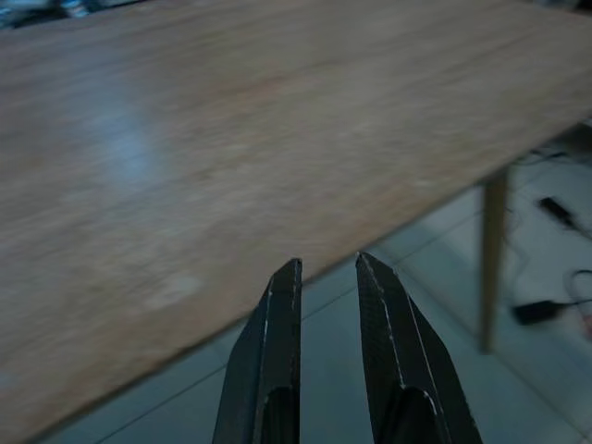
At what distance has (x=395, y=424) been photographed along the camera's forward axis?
2.70 inches

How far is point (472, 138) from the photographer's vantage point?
10.17 inches

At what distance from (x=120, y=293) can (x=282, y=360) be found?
0.139 meters

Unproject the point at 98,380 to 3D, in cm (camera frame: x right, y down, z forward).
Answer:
(-8.0, 6.4, 15.0)

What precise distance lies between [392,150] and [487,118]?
0.271 feet

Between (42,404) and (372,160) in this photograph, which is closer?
(42,404)

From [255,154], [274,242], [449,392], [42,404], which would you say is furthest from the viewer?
[255,154]

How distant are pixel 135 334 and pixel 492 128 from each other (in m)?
0.257

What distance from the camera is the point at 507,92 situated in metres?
0.302

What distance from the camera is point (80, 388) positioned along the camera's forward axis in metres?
0.148

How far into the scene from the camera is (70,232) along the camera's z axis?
21.8 centimetres

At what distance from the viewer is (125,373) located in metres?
0.152

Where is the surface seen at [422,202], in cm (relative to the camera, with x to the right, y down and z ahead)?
(7.0, -1.1, 21.6)

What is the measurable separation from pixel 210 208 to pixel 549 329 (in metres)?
0.939

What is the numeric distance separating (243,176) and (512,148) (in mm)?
177

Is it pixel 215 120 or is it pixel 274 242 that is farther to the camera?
pixel 215 120

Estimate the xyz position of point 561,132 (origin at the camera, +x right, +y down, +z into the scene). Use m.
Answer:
(0.181, -0.061, 0.260)

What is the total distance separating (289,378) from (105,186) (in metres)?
0.229

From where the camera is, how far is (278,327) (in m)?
0.076

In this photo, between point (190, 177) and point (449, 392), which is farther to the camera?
point (190, 177)

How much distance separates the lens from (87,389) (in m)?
0.148

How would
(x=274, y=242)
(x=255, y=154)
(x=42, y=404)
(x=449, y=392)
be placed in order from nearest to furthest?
(x=449, y=392) < (x=42, y=404) < (x=274, y=242) < (x=255, y=154)

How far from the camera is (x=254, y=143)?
27.4 cm
